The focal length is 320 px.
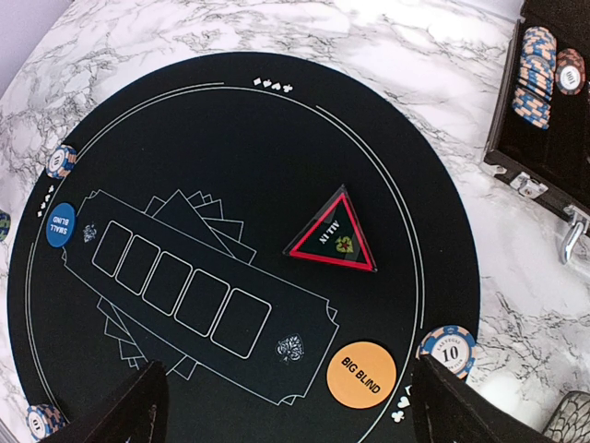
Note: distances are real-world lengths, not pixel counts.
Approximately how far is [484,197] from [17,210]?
519 millimetres

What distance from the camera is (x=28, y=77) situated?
0.404 meters

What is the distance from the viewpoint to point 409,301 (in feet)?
0.695

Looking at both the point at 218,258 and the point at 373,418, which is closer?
the point at 373,418

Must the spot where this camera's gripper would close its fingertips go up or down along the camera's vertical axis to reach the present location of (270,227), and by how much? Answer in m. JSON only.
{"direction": "up", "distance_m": 0.045}

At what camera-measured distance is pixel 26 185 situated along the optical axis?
318 millimetres

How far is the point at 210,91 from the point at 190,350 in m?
0.240

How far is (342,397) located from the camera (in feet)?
0.650

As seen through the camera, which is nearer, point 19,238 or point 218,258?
point 218,258

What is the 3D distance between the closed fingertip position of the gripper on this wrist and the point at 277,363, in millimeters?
132

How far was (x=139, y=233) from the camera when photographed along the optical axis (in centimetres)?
26.3

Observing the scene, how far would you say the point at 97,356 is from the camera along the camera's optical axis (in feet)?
0.771

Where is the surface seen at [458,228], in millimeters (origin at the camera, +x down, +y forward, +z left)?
(7, 221, -132)

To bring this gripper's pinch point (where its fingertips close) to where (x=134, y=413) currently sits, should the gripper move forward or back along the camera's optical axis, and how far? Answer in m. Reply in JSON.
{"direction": "back", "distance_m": 0.024}

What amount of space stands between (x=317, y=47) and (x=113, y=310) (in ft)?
1.054

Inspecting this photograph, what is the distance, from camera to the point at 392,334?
0.207m

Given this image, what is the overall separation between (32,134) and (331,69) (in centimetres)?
41.6

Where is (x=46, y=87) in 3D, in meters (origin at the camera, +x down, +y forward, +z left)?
(-0.210, 0.375, 0.384)

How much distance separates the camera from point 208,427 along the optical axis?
0.205 m

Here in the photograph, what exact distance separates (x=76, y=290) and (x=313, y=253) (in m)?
0.230

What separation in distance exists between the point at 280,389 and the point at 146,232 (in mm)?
172

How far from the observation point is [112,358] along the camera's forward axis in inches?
9.16

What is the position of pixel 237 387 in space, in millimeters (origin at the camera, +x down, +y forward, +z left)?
(125, 213, 37)

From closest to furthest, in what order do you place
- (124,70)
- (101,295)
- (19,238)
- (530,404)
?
(530,404), (101,295), (19,238), (124,70)

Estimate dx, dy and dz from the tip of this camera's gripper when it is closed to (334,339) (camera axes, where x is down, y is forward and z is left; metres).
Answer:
(0.033, 0.119, -0.032)

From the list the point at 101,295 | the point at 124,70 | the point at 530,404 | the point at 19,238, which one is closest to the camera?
the point at 530,404
